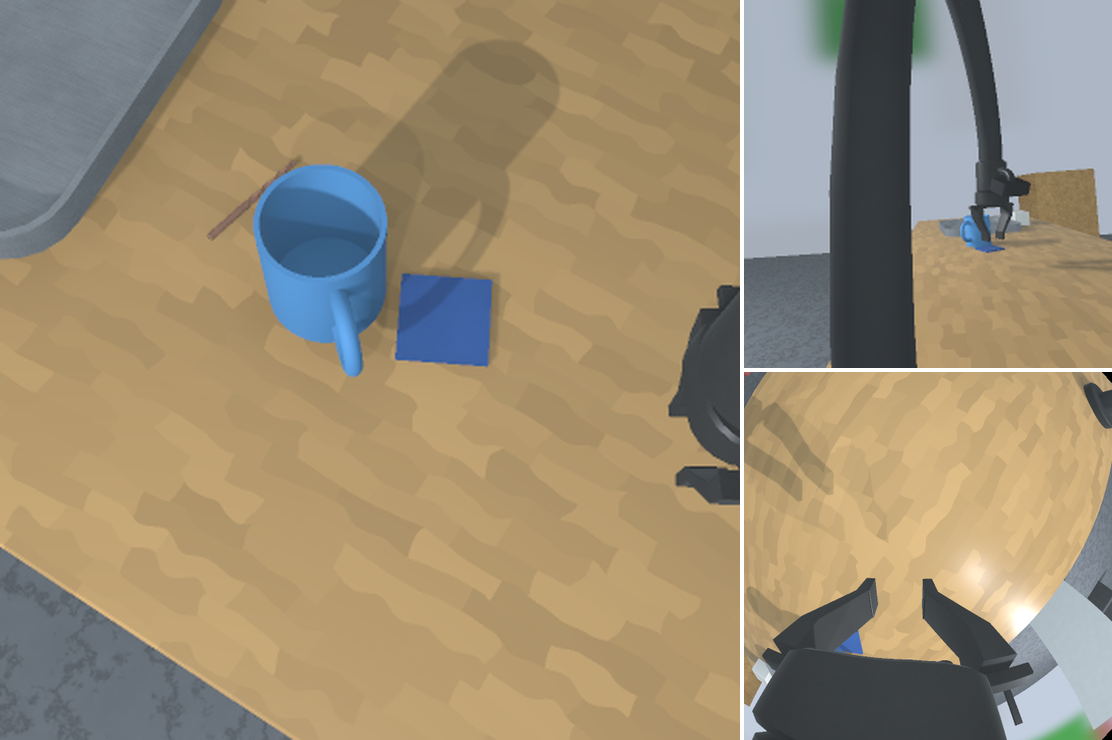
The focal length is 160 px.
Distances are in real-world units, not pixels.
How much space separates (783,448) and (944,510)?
0.179 meters

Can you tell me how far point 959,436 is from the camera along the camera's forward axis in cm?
11.4

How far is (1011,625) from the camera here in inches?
8.00

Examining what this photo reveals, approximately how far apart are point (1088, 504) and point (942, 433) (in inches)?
8.73

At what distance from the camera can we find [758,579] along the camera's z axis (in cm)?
13.9

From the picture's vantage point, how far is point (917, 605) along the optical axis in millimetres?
171

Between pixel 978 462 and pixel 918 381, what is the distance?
98 mm

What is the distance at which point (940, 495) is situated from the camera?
132mm

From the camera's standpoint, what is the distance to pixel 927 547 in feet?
0.484

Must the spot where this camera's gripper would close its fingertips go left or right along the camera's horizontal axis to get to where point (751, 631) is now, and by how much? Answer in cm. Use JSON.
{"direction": "left", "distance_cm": 36.8}

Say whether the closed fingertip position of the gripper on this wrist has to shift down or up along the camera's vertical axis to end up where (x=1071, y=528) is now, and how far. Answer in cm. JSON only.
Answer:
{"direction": "up", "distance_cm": 5.9}

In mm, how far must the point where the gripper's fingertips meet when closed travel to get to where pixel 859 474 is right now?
101

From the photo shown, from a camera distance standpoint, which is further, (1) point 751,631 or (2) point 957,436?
(1) point 751,631

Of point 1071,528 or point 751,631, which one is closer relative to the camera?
point 1071,528

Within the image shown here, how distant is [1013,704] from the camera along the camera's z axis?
146.9 centimetres

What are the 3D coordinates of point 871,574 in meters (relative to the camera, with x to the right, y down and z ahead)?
(-0.055, 0.018, 0.152)

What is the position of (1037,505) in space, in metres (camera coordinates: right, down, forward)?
(0.117, -0.053, 0.142)

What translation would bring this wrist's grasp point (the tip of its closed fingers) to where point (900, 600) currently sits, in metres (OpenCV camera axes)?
(-0.010, 0.023, 0.062)

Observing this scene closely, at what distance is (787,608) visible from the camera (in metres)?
0.160

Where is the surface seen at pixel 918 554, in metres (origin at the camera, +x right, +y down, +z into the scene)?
(-0.009, -0.002, 0.149)

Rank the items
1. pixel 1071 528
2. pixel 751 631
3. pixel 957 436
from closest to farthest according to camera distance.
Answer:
pixel 957 436, pixel 1071 528, pixel 751 631

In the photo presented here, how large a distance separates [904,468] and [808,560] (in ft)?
0.437

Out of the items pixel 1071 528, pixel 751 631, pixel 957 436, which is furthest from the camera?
pixel 751 631

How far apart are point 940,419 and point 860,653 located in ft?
0.959

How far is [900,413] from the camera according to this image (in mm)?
101

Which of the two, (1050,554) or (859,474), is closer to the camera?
(859,474)

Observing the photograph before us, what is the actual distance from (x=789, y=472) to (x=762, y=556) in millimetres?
114
